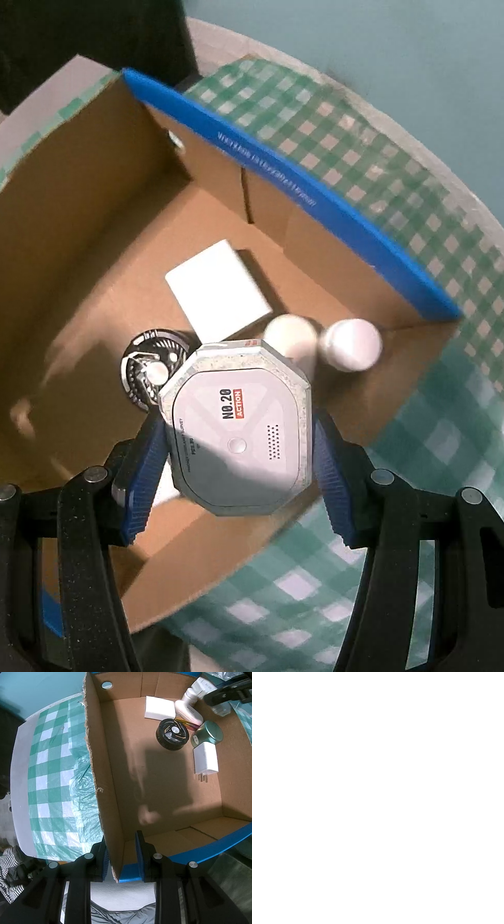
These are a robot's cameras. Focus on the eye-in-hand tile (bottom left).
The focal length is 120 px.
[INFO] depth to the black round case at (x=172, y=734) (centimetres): 16.6
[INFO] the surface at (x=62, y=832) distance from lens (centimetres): 20.0
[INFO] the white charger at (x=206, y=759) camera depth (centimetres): 15.0
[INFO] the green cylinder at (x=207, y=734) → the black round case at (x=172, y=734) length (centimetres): 6.1
